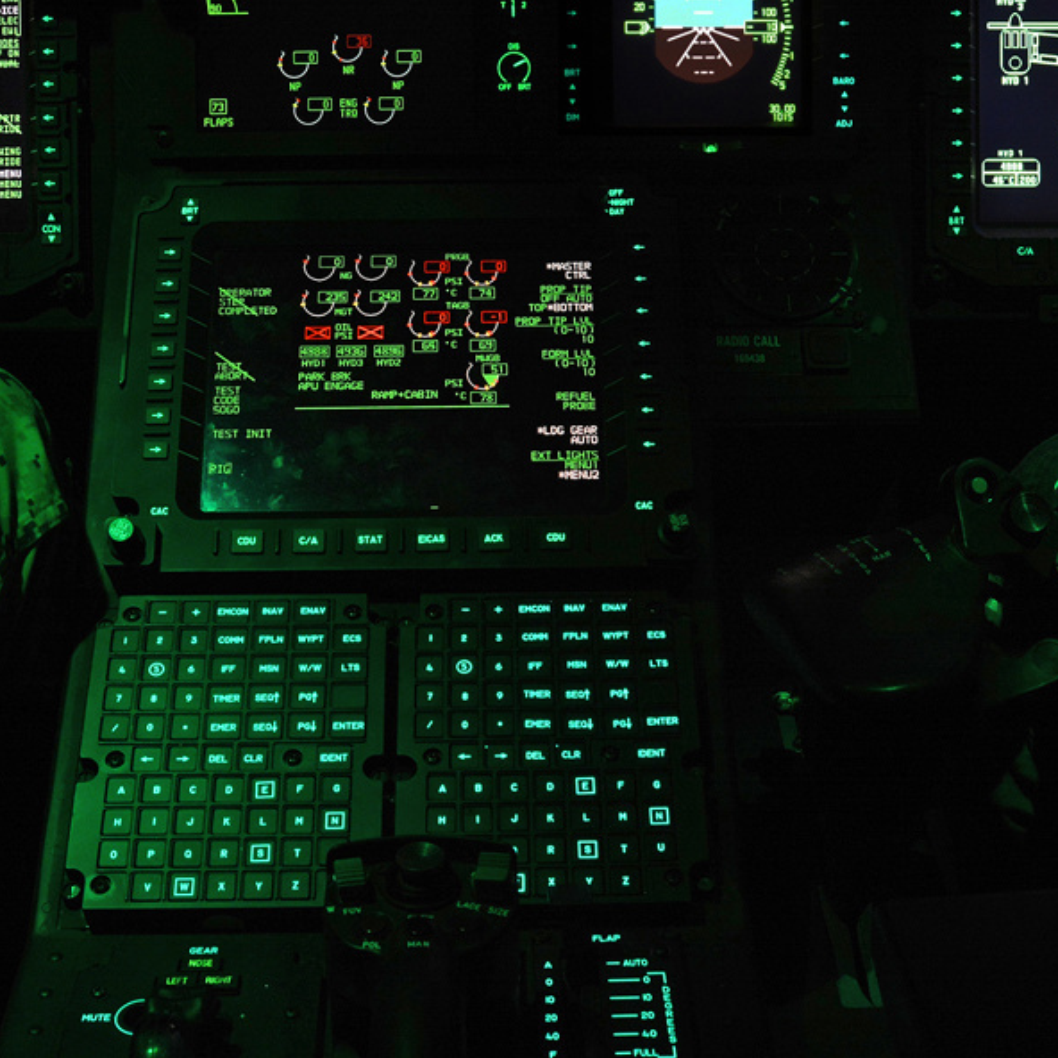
Q: What's the distance from my viewpoint to the digital readout panel at pixel (404, 372)?
A: Around 29.8 inches.
Q: What's the distance from my viewpoint to the point at (635, 951)?
A: Around 24.0 inches.
Q: What's the distance from my viewpoint to the point at (692, 104)?
A: Around 33.1 inches.
Q: What's the distance from my viewpoint to the point at (535, 420)?
A: Around 29.6 inches.
